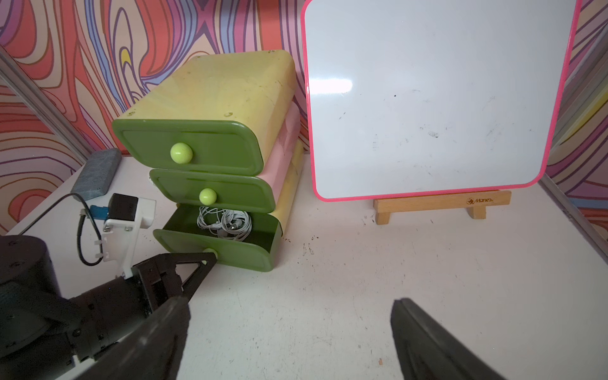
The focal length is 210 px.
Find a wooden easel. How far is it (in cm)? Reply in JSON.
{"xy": [471, 201], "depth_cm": 32.6}
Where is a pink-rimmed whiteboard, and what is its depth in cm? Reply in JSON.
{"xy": [435, 81], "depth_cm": 30.2}
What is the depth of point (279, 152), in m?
0.308
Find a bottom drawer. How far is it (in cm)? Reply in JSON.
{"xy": [250, 254], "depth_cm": 30.7}
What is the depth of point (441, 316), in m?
0.280
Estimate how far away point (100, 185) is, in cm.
51.8
